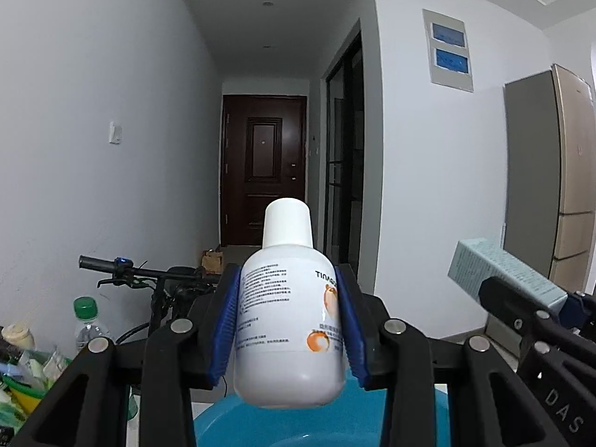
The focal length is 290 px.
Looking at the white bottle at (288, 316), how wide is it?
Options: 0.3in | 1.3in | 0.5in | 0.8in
1.3in
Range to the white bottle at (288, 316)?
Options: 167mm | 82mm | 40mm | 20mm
82mm
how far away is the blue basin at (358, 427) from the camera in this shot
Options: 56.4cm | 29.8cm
29.8cm
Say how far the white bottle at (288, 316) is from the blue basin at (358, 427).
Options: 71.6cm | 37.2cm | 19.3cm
37.2cm
